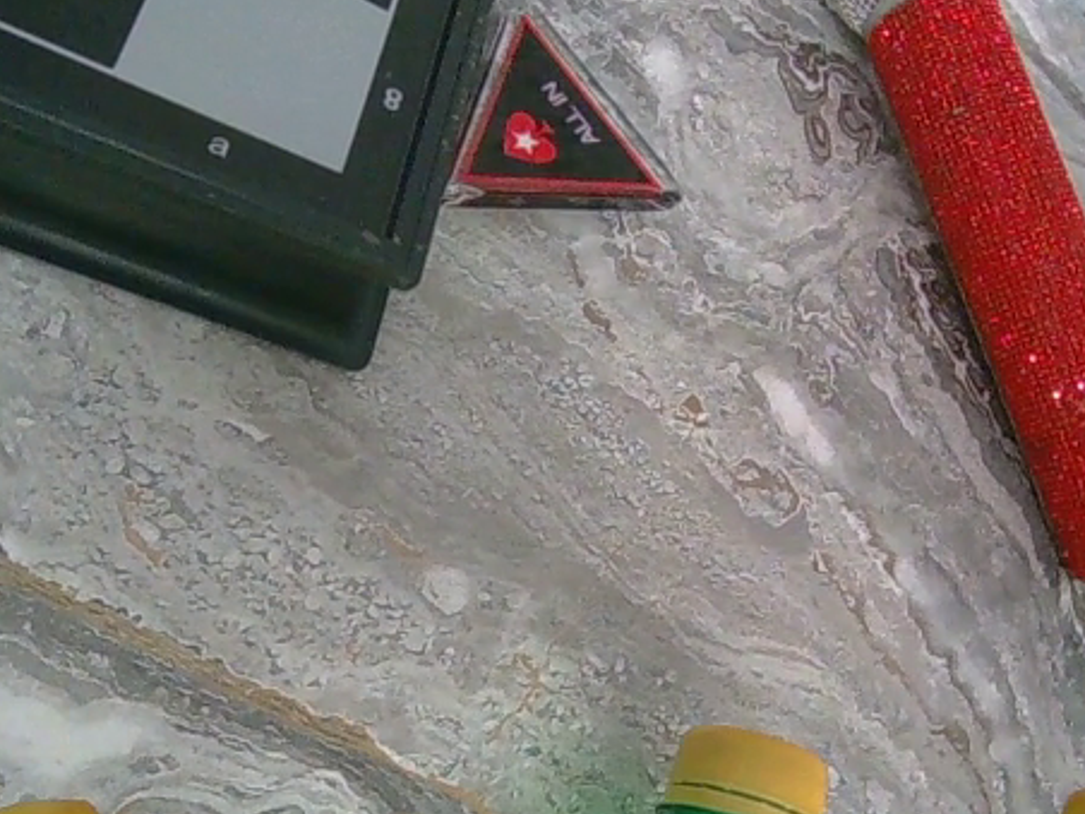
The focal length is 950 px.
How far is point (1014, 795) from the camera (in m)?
0.261
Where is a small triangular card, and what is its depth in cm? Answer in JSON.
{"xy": [553, 145], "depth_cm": 24.1}
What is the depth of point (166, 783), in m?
0.172
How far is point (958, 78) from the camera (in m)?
0.281
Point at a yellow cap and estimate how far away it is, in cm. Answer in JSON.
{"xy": [738, 771], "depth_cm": 17.7}
